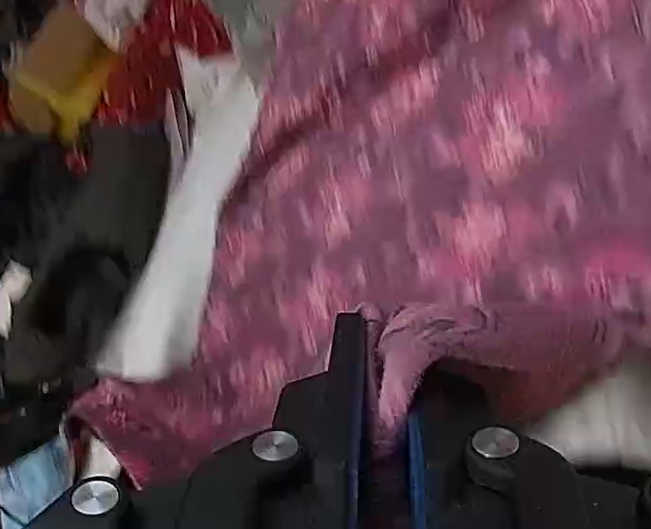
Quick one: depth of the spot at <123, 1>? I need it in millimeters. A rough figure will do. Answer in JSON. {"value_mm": 952}
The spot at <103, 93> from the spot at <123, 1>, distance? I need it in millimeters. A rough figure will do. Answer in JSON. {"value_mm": 326}
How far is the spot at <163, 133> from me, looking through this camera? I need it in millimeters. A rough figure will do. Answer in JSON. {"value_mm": 1107}
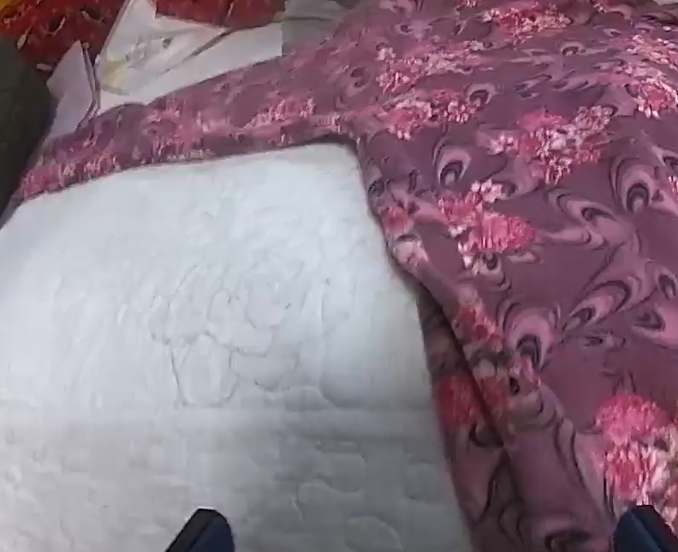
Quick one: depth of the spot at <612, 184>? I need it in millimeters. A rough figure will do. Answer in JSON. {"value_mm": 307}
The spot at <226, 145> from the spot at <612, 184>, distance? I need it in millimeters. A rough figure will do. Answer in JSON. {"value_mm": 353}
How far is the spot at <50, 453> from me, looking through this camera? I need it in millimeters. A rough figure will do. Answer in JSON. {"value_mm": 355}
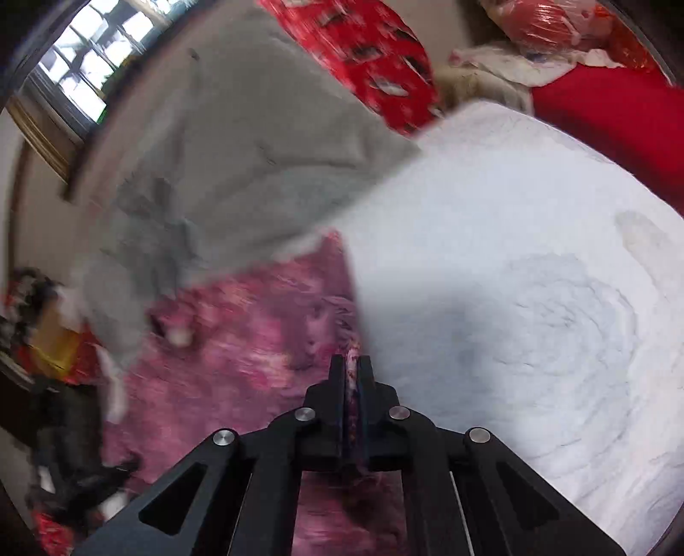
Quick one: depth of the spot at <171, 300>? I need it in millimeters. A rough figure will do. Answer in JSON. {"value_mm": 283}
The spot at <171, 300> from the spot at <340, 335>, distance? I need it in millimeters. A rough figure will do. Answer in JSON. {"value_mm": 260}
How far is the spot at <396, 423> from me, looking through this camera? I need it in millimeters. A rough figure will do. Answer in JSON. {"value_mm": 71}
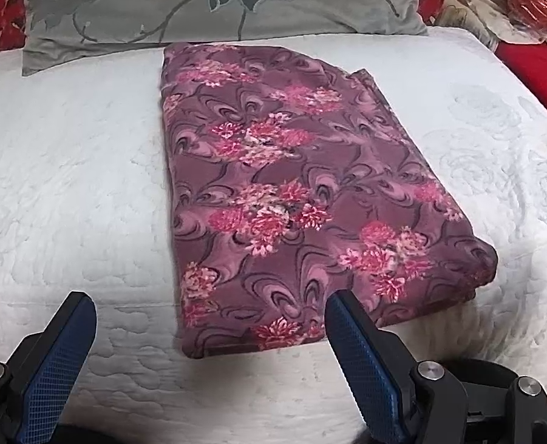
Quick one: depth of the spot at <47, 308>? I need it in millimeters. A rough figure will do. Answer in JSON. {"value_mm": 292}
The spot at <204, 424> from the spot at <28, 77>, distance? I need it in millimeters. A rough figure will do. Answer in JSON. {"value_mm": 622}
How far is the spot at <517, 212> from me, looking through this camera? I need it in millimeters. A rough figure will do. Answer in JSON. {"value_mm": 368}
